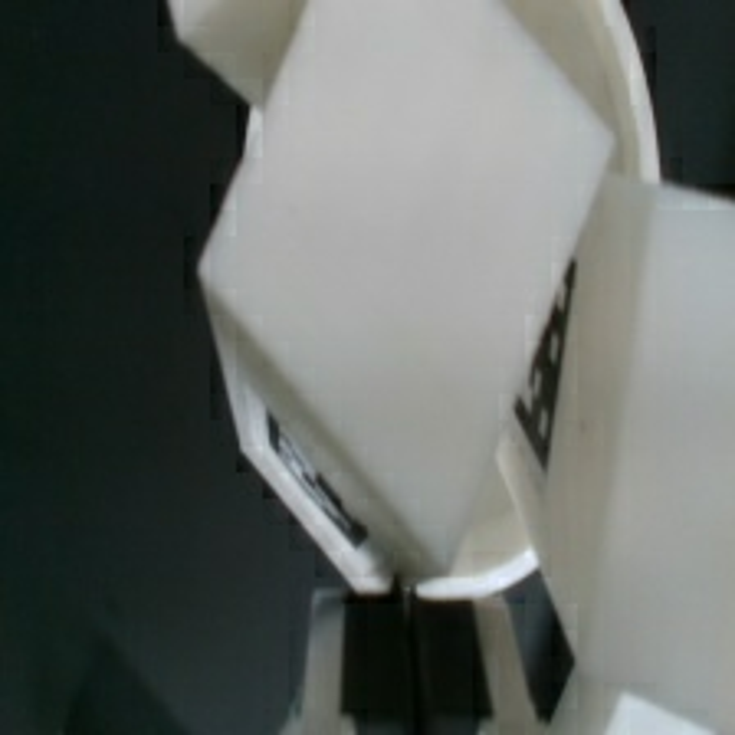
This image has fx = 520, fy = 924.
Question: Camera distance of the spot at (47, 401)? In inches, please.
Answer: Looks like 7.7 inches.

Question: Does the spot at (54, 214) appear closer to the camera than the spot at (24, 697) in this picture? (Y/N)
Answer: Y

Question: I need to know: is the spot at (24, 523) over 14 inches from the camera? (Y/N)
Answer: N

Question: The spot at (129, 625) is how far from the camera? In inches, please.
Answer: Maybe 7.8 inches.

